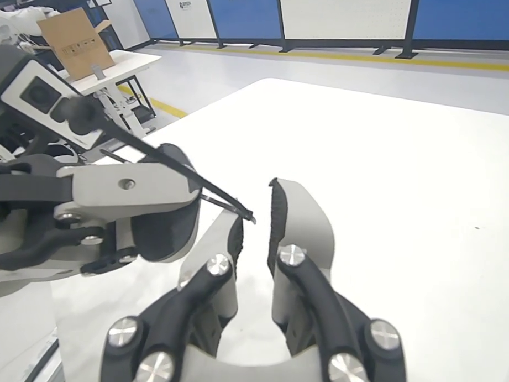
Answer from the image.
Prompt: In this picture, how far from the camera is the cardboard box, in cm?
Response: 123

Prompt: how wide would u say the cardboard box is
Measure in cm.
Response: 23

